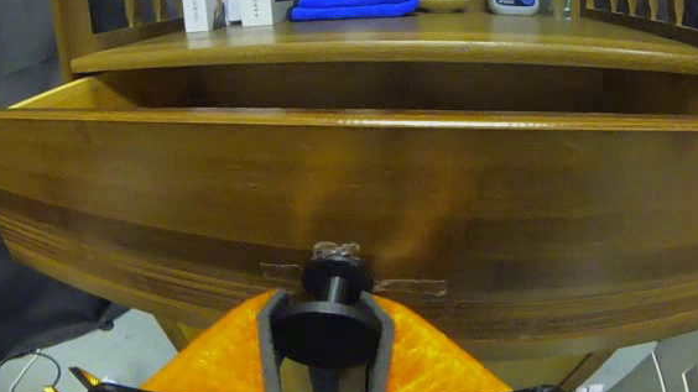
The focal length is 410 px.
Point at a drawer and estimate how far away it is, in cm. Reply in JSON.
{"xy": [576, 205], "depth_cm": 12.0}
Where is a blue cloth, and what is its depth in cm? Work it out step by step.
Position in the image: (366, 5)
Edges: (292, 8), (417, 2)
Size in the image = sqrt((417 - 292)^2 + (8 - 2)^2) = 125 px
Actual size: about 13.3 cm
Distance from the camera = focal length * actual size / size in the image = 410 * 13.3 / 125 = 43.6 cm
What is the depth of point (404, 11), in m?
0.404
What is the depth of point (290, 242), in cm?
15.0
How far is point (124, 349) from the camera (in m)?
0.846
